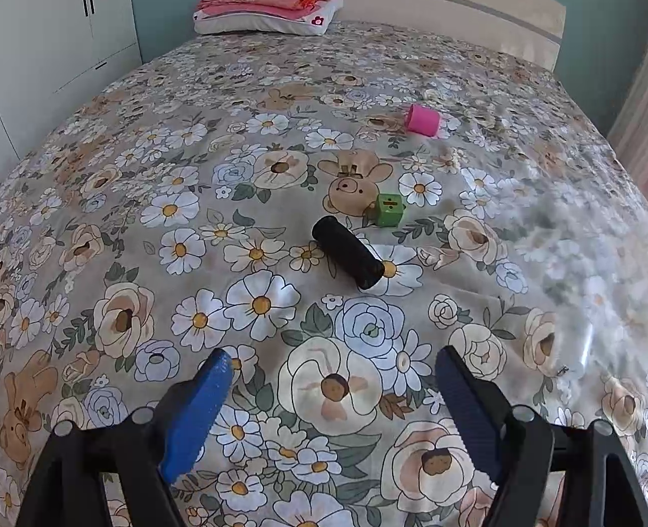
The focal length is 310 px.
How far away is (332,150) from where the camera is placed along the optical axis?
46.2cm

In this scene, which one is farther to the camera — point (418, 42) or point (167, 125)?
point (418, 42)

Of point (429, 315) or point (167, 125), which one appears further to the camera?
point (167, 125)

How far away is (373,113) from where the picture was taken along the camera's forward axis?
568 mm

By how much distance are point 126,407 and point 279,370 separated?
15.4 cm

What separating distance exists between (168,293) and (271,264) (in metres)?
0.12

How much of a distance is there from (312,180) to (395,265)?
169mm

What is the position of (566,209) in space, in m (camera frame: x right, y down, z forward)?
(0.432, -0.102, 0.419)

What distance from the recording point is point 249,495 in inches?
7.38

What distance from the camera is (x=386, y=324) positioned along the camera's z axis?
0.28 metres

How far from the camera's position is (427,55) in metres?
0.92

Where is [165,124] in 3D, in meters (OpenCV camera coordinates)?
(-0.340, -0.298, 0.546)

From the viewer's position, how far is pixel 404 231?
1.180 ft

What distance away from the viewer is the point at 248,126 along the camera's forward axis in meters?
0.52

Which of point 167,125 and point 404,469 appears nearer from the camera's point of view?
point 404,469

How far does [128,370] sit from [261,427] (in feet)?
0.47

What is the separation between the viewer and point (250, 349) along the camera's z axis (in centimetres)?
26.2
